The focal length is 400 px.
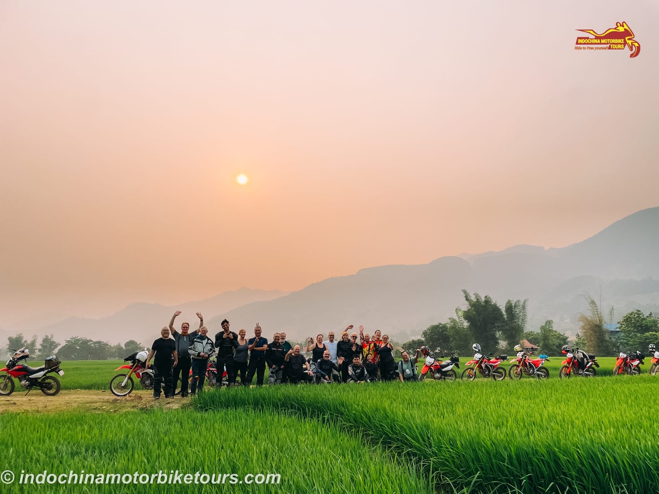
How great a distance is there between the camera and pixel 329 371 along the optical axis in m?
13.0

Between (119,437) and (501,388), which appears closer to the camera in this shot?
(119,437)

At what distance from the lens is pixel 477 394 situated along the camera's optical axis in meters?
8.88

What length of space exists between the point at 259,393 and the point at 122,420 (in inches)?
133

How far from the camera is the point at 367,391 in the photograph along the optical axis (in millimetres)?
9344

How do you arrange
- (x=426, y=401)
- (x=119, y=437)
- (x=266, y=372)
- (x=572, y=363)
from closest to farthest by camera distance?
(x=119, y=437), (x=426, y=401), (x=572, y=363), (x=266, y=372)

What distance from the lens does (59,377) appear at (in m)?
19.9

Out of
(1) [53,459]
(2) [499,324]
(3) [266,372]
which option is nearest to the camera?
(1) [53,459]

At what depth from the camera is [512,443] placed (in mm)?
4492

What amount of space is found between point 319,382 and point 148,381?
5.53m

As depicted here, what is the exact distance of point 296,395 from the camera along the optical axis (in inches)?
365

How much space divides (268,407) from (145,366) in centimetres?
594

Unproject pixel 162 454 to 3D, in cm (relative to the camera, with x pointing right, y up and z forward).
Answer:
(-192, -238, 455)

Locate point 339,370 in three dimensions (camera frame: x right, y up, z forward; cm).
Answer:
(34, -413, 1323)

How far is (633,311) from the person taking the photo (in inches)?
2753

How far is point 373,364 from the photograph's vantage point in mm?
13242

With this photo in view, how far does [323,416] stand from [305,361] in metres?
4.89

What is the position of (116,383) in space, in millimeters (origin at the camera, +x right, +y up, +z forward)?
(-6855, -4409, 12797)

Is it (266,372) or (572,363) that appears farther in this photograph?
(266,372)

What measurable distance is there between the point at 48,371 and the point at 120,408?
4626 mm

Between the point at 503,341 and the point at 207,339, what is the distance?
6702 centimetres

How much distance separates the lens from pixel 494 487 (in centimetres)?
436

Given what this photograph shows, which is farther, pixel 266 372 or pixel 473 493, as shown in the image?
pixel 266 372
